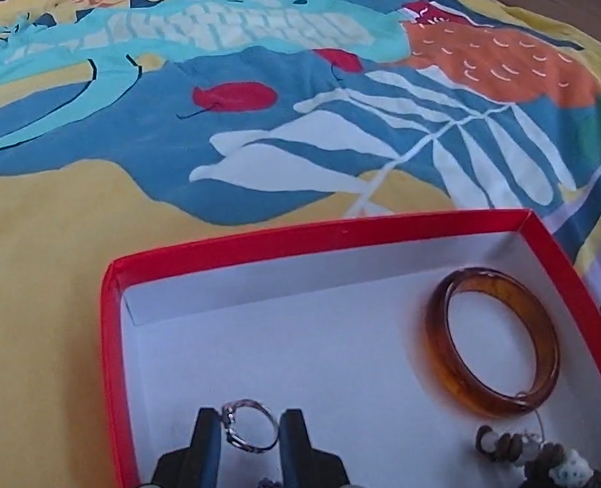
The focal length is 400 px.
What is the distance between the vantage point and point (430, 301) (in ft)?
0.559

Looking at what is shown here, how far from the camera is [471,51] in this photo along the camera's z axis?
1.337ft

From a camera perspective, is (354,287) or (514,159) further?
(514,159)

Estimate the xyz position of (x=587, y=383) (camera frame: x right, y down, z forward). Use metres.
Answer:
(0.144, 0.058, 0.148)

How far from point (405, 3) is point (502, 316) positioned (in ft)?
1.727

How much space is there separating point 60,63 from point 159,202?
10.18 inches

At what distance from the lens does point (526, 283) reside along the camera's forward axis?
0.185m

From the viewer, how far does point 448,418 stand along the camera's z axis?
13.9 centimetres

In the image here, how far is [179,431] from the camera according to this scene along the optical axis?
118 millimetres

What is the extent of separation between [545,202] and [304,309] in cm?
21.4

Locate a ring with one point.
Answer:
[249,427]

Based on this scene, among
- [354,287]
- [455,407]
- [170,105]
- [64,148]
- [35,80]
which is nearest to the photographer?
[455,407]

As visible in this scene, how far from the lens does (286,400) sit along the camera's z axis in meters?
0.134

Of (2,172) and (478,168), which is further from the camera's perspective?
(478,168)

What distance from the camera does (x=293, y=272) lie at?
0.512ft

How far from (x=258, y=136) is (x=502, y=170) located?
182mm

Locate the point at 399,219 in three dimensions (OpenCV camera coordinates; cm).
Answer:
(4.1, -1.1, 16.0)

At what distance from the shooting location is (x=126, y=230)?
168mm
